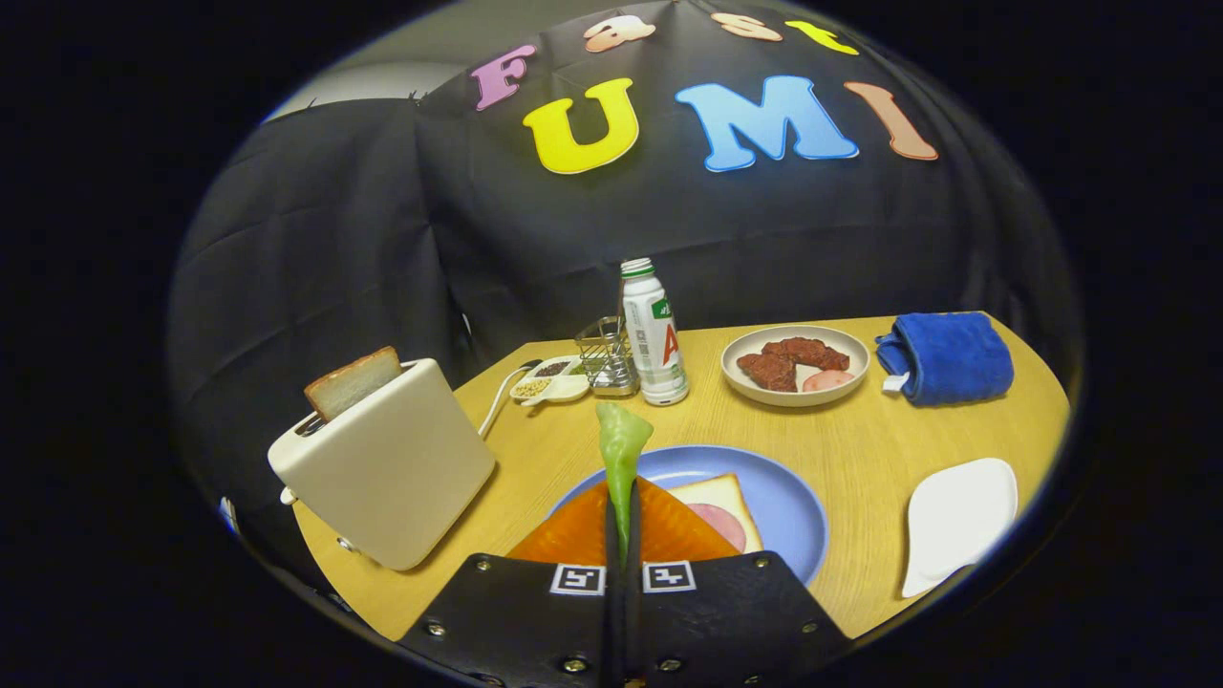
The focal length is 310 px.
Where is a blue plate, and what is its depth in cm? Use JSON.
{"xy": [783, 498], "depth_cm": 19.9}
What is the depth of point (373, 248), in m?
0.657
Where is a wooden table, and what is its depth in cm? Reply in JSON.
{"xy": [861, 440], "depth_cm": 24.2}
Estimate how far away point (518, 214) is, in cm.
73.1
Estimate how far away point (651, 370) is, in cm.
39.9
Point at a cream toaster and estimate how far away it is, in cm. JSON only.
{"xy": [393, 463], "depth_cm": 19.9}
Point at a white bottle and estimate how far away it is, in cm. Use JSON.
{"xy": [653, 335], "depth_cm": 37.4}
